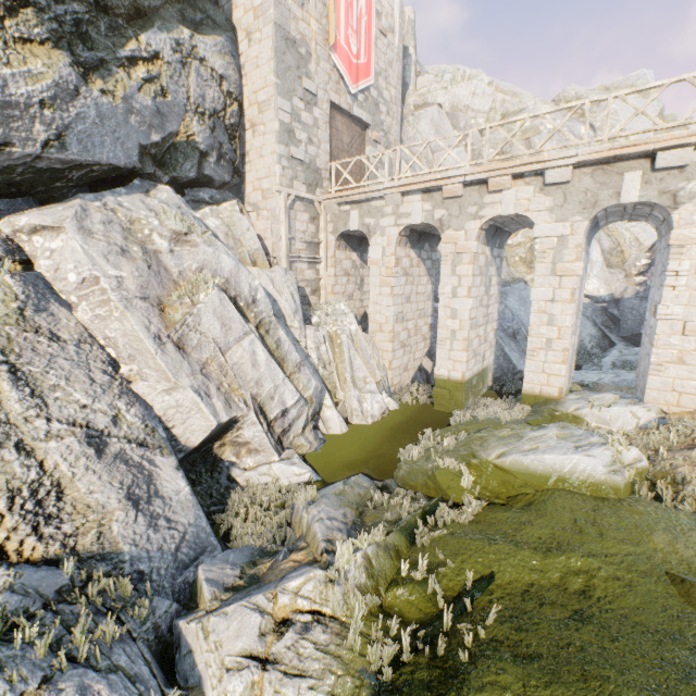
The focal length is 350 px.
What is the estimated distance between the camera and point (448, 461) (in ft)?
24.0

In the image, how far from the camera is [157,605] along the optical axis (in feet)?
16.8

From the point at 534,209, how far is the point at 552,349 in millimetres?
4246

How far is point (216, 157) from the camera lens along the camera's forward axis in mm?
12227

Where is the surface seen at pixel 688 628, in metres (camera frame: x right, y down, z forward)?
(3.96, 3.25, 4.04)

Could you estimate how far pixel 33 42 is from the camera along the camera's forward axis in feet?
23.0

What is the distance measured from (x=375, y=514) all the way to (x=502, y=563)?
7.71 feet

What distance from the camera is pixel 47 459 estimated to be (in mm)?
5645

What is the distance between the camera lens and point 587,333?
1981 centimetres

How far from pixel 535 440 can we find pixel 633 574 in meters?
3.05

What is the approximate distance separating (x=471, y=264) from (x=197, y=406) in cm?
941

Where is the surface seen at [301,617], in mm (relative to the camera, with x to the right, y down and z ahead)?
(-606, 3529, 4562)

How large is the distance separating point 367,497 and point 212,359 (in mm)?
4925

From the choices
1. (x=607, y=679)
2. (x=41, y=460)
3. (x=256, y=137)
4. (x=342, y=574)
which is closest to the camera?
(x=607, y=679)

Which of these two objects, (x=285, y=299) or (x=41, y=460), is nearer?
(x=41, y=460)

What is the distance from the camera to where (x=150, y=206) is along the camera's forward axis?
30.4 feet

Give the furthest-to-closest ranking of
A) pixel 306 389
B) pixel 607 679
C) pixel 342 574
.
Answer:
pixel 306 389, pixel 342 574, pixel 607 679

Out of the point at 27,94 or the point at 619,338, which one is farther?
the point at 619,338

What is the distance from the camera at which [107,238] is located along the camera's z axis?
8.00 metres

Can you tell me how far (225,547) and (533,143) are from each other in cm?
2910

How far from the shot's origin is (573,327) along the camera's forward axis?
1112cm

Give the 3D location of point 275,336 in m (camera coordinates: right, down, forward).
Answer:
(-2.16, -0.34, 10.41)

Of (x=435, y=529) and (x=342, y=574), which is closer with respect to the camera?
(x=342, y=574)
